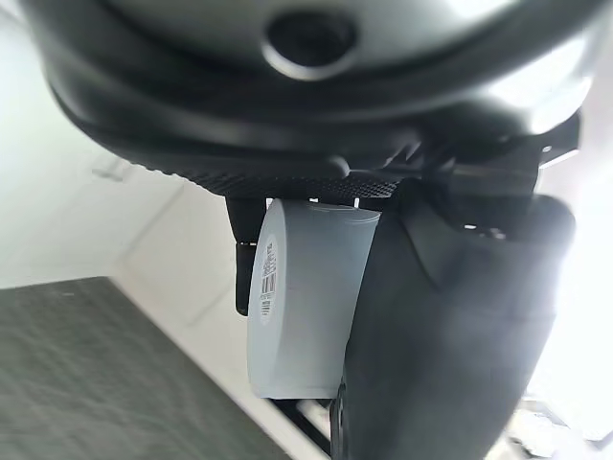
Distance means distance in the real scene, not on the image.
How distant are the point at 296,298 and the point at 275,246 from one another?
2.2cm

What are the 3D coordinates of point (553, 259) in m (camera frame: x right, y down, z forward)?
(0.045, 0.003, 0.057)

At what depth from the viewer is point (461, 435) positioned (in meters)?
0.069

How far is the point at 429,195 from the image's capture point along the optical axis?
61 mm

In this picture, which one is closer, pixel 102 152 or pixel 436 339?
pixel 436 339

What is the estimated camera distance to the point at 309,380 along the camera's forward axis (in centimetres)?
8.6

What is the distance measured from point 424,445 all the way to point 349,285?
4.3cm

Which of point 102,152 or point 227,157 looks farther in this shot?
point 102,152

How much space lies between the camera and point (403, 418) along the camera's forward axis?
0.071 metres

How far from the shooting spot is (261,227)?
13.6cm

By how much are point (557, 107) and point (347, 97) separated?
0.037m

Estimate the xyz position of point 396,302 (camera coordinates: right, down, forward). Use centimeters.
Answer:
(1.8, 1.4, 6.9)

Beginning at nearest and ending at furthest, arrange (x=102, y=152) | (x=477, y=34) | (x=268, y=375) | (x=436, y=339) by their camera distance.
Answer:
1. (x=477, y=34)
2. (x=436, y=339)
3. (x=268, y=375)
4. (x=102, y=152)

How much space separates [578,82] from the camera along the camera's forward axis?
0.047 metres

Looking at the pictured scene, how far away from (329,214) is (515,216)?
5.5 cm

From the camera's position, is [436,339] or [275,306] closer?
[436,339]

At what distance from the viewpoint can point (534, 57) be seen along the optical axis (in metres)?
0.042

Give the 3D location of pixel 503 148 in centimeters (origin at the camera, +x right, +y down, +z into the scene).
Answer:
(3.5, -1.8, 5.6)

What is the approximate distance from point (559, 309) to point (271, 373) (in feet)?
0.239

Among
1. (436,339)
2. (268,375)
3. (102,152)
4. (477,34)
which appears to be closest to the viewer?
(477,34)

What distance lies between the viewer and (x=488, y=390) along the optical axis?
0.214 ft

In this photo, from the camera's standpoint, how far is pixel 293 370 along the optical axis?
0.085m

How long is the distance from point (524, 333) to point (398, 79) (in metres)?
0.056
